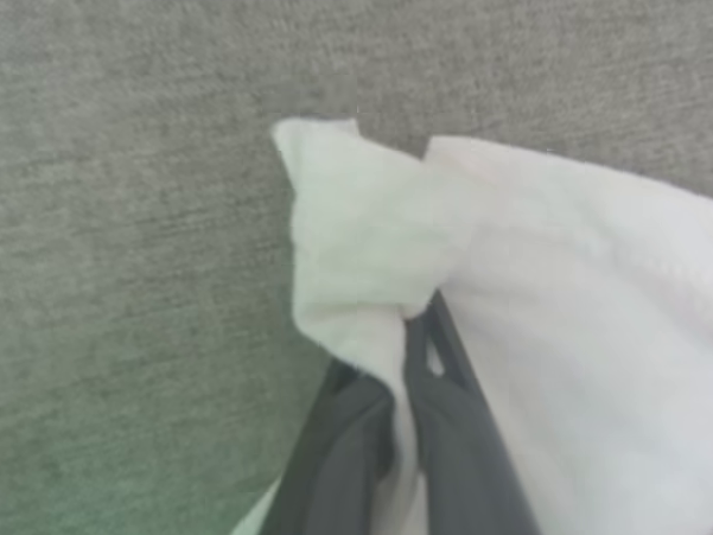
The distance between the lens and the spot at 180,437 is 10.3 centimeters.
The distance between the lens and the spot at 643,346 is 10.3 centimeters.
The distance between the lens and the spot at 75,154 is 10.1 centimeters.
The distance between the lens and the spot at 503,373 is 10.0 centimeters.
